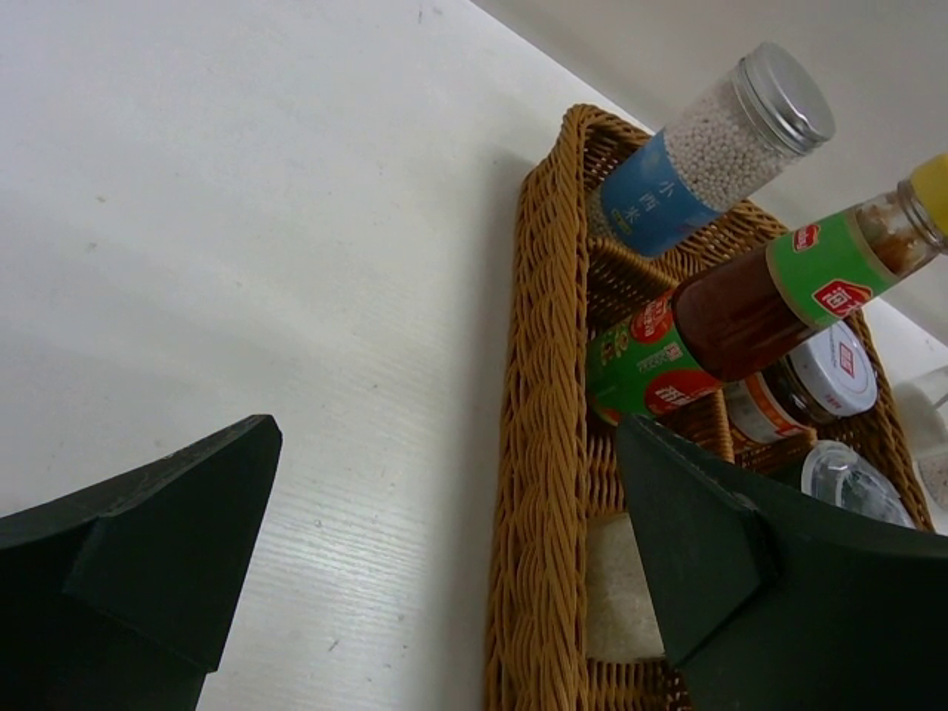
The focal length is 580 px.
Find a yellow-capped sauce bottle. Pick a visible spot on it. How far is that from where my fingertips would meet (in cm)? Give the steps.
Where the fingertips would meet: at (444, 428), depth ≈ 14.9 cm
Yellow-capped sauce bottle: at (770, 296), depth ≈ 22.7 cm
Ahead = object depth - fingertip depth = 22.7 - 14.9 = 7.8 cm
Right of the fingertips ≈ 12.7 cm
Down from the fingertips ≈ -4.3 cm
Total distance = sqrt(ahead^2 + right^2 + down^2) = sqrt(7.8^2 + 12.7^2 + (-4.3)^2) = 15.5 cm
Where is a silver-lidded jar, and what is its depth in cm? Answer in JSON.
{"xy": [711, 148], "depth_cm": 29.0}
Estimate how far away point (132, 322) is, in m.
0.228
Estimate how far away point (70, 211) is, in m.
0.234
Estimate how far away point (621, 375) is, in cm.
28.4
